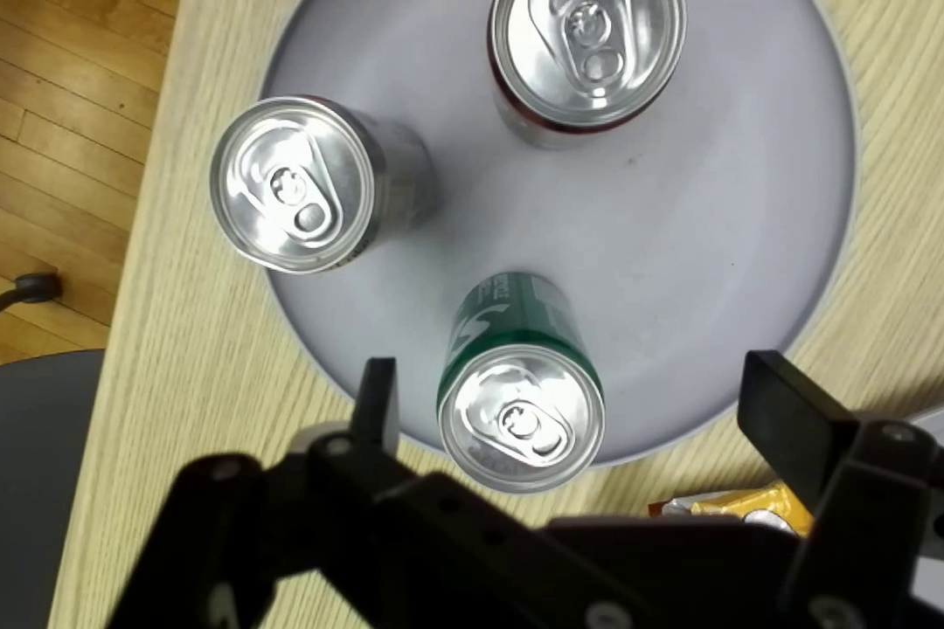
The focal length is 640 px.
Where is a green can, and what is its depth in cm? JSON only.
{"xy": [519, 396], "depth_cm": 20.8}
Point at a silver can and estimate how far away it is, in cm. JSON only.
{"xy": [322, 171], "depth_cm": 19.6}
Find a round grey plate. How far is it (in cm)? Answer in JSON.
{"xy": [678, 221], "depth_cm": 29.3}
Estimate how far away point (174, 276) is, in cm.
32.0
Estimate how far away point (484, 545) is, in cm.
8.5
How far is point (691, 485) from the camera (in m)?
0.325
